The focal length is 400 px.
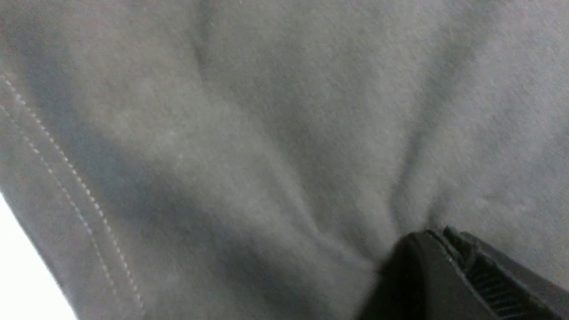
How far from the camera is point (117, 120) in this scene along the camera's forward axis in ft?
0.405

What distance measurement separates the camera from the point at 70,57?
0.125 metres

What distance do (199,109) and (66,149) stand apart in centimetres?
4.4

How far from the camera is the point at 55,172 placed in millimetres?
129

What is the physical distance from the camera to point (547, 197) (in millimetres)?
117

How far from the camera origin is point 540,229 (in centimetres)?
11.7

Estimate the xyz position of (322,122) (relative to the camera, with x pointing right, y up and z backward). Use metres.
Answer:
(0.011, 0.013, -0.120)

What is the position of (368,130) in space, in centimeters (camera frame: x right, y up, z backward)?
(2.5, 1.0, -11.9)

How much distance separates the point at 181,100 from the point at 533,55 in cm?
10.6

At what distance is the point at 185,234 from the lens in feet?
0.410

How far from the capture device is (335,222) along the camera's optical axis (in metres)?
0.120

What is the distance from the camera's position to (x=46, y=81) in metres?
0.127

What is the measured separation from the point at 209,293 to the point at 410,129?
0.079m

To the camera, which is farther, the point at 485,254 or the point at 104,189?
the point at 104,189

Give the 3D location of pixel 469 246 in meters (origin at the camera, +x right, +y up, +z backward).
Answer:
(0.048, -0.021, -0.106)

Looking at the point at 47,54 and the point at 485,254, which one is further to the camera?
the point at 47,54

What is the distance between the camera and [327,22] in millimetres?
123

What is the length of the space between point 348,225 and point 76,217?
0.086 meters

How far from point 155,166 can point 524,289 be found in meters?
0.101
